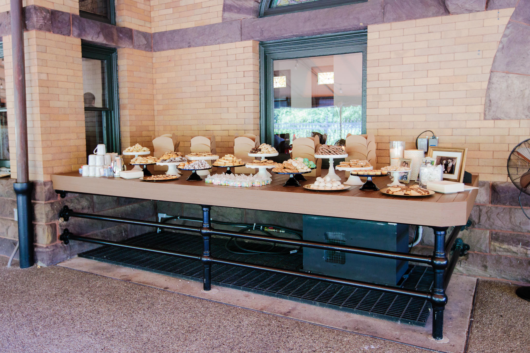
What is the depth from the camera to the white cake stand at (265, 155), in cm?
443.0
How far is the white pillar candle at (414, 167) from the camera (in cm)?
407.8
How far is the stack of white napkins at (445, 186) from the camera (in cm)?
339.5
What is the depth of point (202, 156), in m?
4.805
